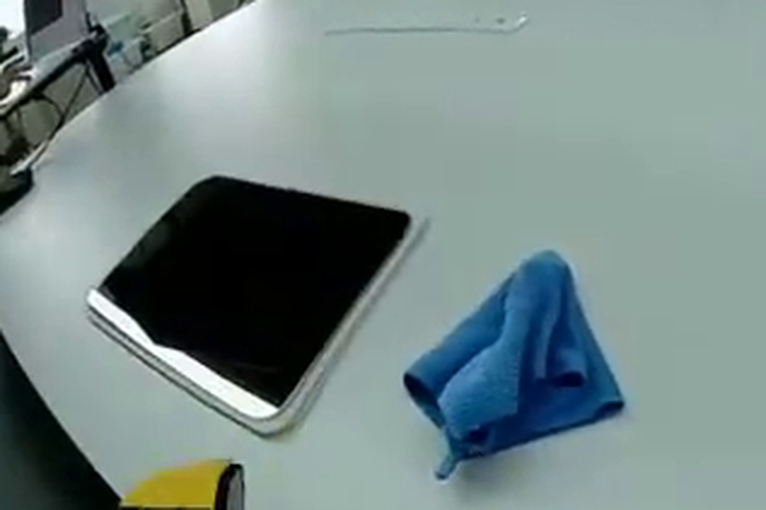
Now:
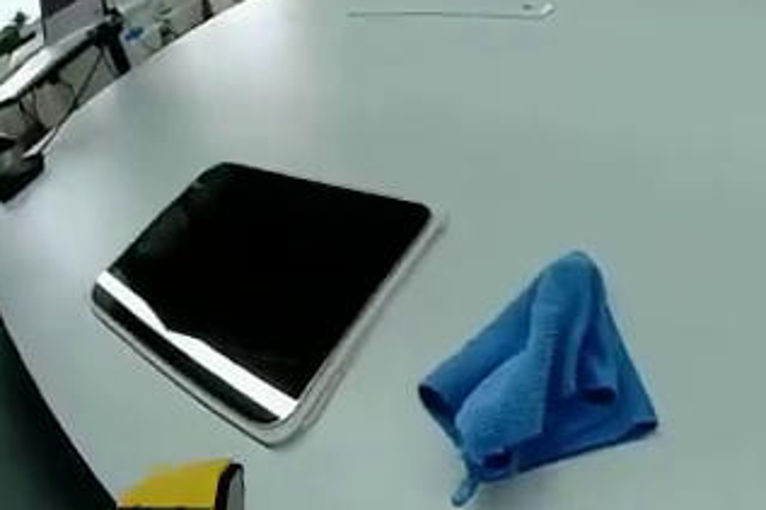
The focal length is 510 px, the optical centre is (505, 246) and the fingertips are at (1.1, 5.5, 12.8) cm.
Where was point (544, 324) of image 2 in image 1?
[517, 317]
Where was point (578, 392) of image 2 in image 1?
[549, 377]
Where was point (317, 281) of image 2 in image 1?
[305, 285]
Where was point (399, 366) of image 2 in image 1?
[386, 358]
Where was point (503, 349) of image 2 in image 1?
[480, 339]
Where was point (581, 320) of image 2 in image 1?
[551, 313]
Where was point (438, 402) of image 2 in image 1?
[421, 389]
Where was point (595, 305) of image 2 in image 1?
[565, 300]
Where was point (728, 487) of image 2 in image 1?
[697, 463]
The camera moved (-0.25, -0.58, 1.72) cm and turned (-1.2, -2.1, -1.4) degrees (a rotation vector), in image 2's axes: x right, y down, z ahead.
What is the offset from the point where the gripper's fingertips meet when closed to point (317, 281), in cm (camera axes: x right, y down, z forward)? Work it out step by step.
In image 1: (305, 285)
Lens distortion: too large to triangulate
Estimated depth ≈ 25.8 cm
Right of the camera ≈ -10.0 cm
Down from the camera ≈ 1.9 cm
Offset = (right, down, depth) - fingertips = (-10.0, 1.9, 25.8) - (1.1, 5.5, 12.8) = (-11.1, -3.6, 13.0) cm
If I closed now, would that point be between the fingertips? no
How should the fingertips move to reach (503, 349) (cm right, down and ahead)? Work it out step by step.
In image 1: (480, 339)
Lens distortion: small
Without the rotation = (480, 339) rotated by (1.2, 2.1, 1.4) degrees = (497, 327)
Shift in y = 327 - 349 = -22 px
Pixels from centre = 327 - 246 = 81 px
Depth = (focal length × move down - pixels from centre × move ahead) / shift = (510 × (-0.58) - 81 × 1.72) / (-22) = (-295.8 - 139.32) / (-22) = -435.12 / (-22) = 19.8 cm
Right of the camera = (x - centre x) × depth / focal length = (503 - 505) × 19.8 / 510 = -0.1 cm
Down from the camera = (y - centre y) × depth / focal length = (349 - 246) × 19.8 / 510 = 4.0 cm
Offset = (right, down, depth) - fingertips = (-0.1, 4.0, 19.8) - (1.1, 5.5, 12.8) = (-1.2, -1.5, 7.0) cm
If I closed now, would that point be between the fingertips? no
